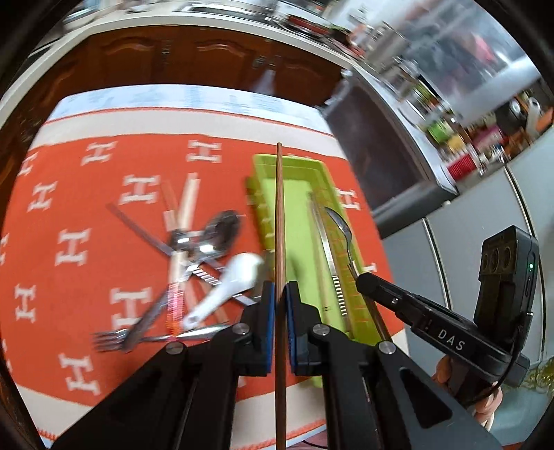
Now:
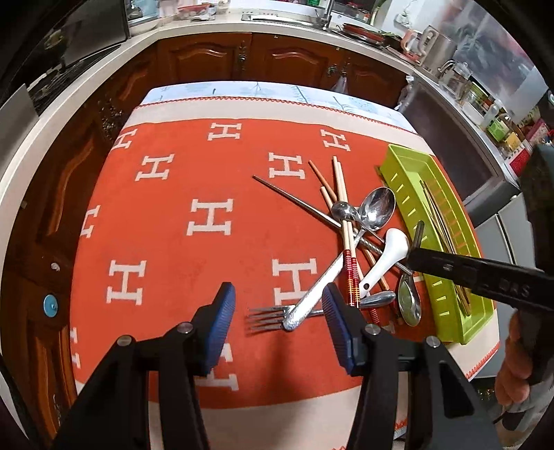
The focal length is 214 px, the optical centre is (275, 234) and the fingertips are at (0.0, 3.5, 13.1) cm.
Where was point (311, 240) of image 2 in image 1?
[145, 270]
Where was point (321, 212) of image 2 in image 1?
[158, 241]
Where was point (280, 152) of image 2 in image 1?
[140, 173]
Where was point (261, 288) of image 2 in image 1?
[102, 315]
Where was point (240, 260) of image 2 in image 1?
[88, 289]
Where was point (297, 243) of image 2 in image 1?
[133, 274]
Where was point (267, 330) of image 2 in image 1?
[110, 349]
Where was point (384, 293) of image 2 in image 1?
[217, 325]
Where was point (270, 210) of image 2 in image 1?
[114, 240]
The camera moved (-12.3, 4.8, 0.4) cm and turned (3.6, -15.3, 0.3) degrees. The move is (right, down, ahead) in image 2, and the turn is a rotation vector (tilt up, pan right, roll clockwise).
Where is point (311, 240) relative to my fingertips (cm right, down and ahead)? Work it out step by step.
In image 1: (145, 270)
Lens distortion: too large to triangulate
Depth ≈ 22.7 cm
Right of the camera = (x - centre x) × depth / focal length = (311 - 275) × 22.7 / 214 = 3.8 cm
Down from the camera = (y - centre y) × depth / focal length = (240 - 234) × 22.7 / 214 = 0.6 cm
Offset = (right, down, depth) - fingertips = (3.8, 0.6, 22.7) - (0.0, 3.5, 13.1) = (3.8, -2.9, 9.6) cm
Is that point where the fingertips would close? no
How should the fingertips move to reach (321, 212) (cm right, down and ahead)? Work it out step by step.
In image 1: (158, 241)
Lens distortion: too large to triangulate
Depth ≈ 23.8 cm
Right of the camera = (x - centre x) × depth / focal length = (321 - 275) × 23.8 / 214 = 5.1 cm
Down from the camera = (y - centre y) × depth / focal length = (212 - 234) × 23.8 / 214 = -2.4 cm
Offset = (right, down, depth) - fingertips = (5.1, -2.4, 23.8) - (0.0, 3.5, 13.1) = (5.1, -5.9, 10.7) cm
Is that point where the fingertips would close? no
